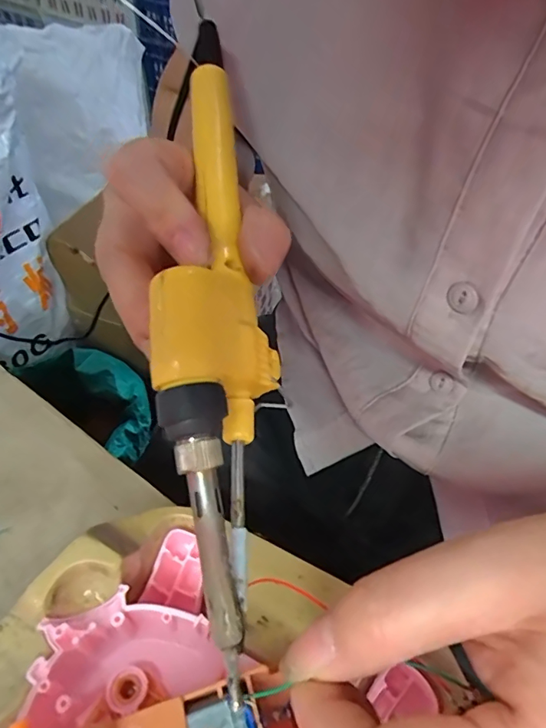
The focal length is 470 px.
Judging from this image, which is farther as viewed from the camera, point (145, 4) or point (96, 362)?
point (145, 4)

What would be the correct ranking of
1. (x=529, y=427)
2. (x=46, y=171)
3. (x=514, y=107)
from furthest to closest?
1. (x=46, y=171)
2. (x=529, y=427)
3. (x=514, y=107)

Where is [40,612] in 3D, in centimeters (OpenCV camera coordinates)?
(-7.8, 8.4, 15.9)

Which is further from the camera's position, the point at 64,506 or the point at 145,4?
the point at 145,4

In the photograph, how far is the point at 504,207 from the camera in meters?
0.151

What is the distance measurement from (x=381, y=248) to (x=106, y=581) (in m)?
0.162

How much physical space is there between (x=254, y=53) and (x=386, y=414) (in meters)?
0.178

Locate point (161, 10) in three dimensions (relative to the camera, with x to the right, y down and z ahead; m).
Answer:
(-0.360, -1.140, 1.520)

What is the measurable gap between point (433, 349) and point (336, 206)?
0.072 meters

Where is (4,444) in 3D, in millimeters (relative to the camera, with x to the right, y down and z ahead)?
(-151, 45, 265)

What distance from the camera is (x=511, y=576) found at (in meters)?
0.105

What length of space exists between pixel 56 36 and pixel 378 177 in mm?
929

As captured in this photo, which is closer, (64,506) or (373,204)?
(373,204)

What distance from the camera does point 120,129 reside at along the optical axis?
3.170 ft

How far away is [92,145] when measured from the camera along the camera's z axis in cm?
94.0

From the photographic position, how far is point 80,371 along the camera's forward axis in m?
0.743

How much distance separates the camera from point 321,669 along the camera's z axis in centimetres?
11.4

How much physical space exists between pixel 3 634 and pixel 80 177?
103.2cm

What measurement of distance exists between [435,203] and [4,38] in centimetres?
83.5

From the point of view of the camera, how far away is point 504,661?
100mm

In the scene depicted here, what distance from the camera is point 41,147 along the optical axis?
0.815 meters

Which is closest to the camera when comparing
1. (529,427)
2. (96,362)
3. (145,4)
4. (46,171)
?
(529,427)

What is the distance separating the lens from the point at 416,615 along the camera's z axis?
10.7 centimetres
